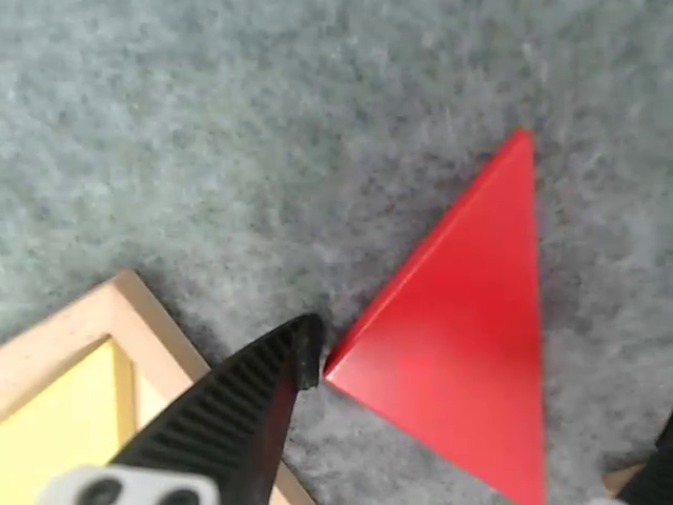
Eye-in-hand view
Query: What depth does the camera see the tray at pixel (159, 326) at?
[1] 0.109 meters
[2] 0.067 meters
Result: [1]
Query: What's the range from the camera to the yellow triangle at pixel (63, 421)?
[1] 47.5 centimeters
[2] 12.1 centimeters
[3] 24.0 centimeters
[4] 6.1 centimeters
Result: [2]
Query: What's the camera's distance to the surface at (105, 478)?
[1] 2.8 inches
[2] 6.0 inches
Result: [1]
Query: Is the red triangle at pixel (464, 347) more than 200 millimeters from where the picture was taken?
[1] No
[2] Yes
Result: [1]
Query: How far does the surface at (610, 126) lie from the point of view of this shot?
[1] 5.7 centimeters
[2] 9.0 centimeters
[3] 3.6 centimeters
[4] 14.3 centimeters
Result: [2]
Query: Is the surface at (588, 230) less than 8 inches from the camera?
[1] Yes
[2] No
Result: [1]
